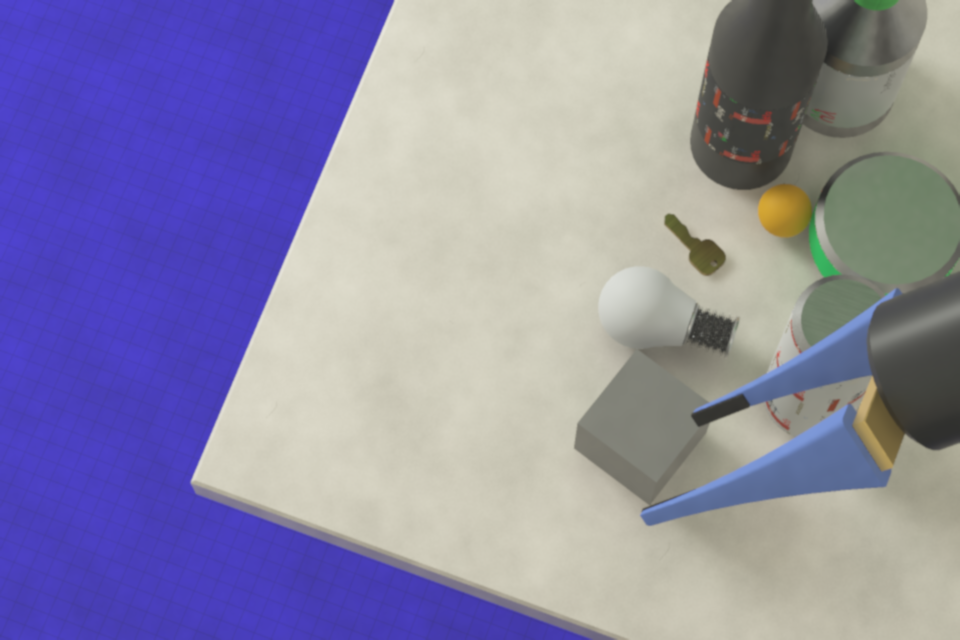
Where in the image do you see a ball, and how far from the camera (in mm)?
(785,210), 1240 mm

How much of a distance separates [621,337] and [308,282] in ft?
0.601

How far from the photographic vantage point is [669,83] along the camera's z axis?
1.297 metres

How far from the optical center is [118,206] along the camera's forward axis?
218.9 cm

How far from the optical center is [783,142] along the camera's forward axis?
122.0 cm

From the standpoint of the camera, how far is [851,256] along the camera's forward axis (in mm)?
1226

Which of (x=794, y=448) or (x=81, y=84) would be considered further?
(x=81, y=84)

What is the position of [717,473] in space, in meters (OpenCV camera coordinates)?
(0.132, 0.085, 1.224)

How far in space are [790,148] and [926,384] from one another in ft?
1.295

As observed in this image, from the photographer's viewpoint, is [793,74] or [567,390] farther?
[567,390]

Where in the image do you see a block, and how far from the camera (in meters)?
(641, 427), 1.177 meters

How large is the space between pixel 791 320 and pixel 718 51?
0.147m

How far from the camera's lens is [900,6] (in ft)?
3.862

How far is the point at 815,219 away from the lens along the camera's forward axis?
4.059 ft

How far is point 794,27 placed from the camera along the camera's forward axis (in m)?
1.108

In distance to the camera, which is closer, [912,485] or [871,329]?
[871,329]

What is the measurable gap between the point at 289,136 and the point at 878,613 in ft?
3.753

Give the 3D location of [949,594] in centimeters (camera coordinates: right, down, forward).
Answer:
(25.6, 14.9, 120.2)

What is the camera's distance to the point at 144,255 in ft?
7.128
